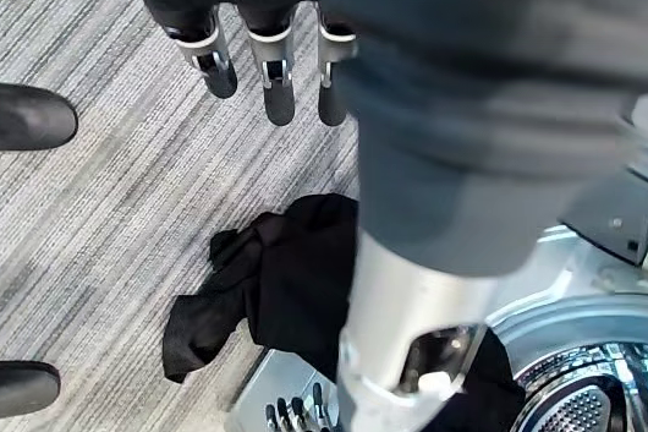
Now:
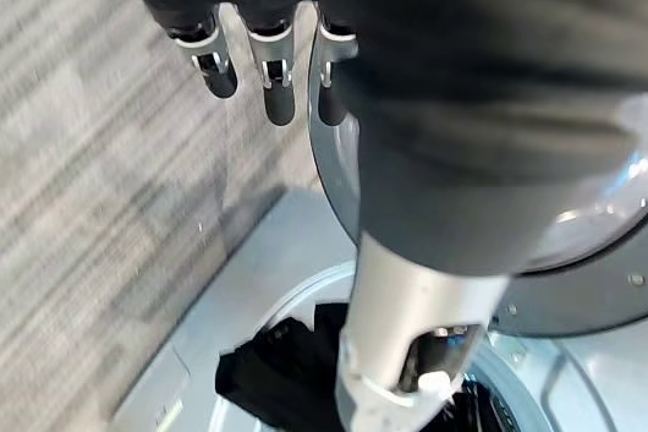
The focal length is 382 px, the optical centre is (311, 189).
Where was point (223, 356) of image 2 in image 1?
hidden
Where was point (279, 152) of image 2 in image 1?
hidden
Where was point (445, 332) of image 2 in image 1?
on the gripper
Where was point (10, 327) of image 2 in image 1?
[126, 311]
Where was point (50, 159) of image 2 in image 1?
[157, 125]
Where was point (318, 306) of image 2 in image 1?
hidden
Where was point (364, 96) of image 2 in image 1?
on the gripper
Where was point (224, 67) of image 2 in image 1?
on the gripper
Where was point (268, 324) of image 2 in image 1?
hidden
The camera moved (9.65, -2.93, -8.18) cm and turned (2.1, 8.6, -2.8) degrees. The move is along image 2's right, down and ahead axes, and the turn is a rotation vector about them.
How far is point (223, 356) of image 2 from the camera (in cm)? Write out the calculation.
Same point in image 1: hidden, so can't triangulate
Depth by eye: about 52.9 cm
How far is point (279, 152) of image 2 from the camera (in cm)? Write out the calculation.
Same point in image 1: hidden, so can't triangulate
Depth by eye: about 72.8 cm
